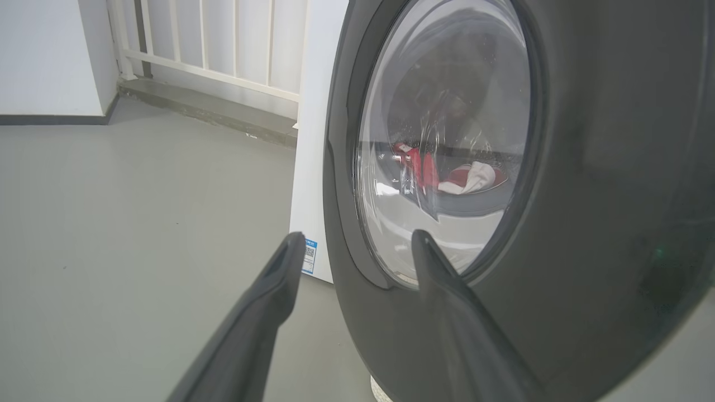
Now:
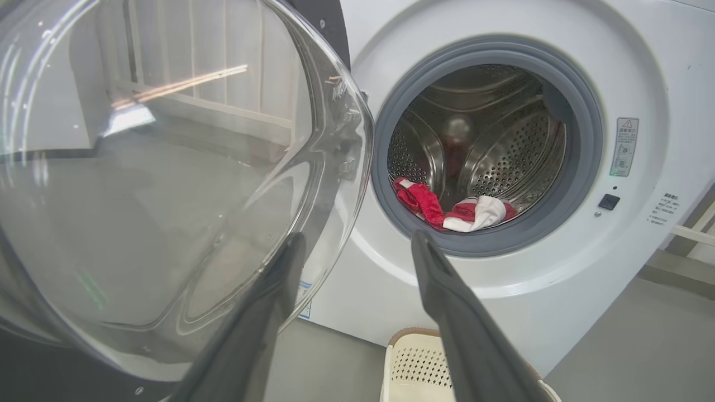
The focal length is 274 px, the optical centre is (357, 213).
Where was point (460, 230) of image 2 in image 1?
[453, 192]
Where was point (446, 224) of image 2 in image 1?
[440, 187]
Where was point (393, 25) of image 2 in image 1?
out of view
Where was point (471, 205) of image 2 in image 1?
[465, 171]
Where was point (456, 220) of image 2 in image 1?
[450, 184]
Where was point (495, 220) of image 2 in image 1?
[485, 184]
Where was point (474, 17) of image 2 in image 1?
out of view
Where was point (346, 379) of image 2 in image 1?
[344, 326]
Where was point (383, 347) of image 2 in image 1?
hidden
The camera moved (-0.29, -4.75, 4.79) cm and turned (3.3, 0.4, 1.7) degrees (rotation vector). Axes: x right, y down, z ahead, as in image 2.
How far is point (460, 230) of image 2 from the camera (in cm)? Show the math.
In image 1: (453, 192)
Lens distortion: small
With the camera's turn undone = (453, 192) rotated by (-3.3, -0.4, -1.7) degrees = (450, 205)
Parallax in y = 205 − 230 = -25 px
Pixels from centre = 205 − 213 = -8 px
Depth = (focal length × move down − pixels from centre × move ahead) / parallax = (274 × (-4.75) − (-8) × 4.79) / (-25) = (-1301.5 − (-38.32)) / (-25) = -1263.18 / (-25) = 50.5 cm
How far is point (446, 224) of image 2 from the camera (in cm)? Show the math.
In image 1: (440, 187)
Lens distortion: small
With the camera's turn undone = (440, 187) rotated by (-3.3, -0.4, -1.7) degrees = (437, 200)
Parallax in y = 200 − 224 = -24 px
Pixels from centre = 200 − 213 = -13 px
Depth = (focal length × move down − pixels from centre × move ahead) / parallax = (274 × (-4.75) − (-13) × 4.79) / (-24) = (-1301.5 − (-62.27)) / (-24) = -1239.23 / (-24) = 51.6 cm
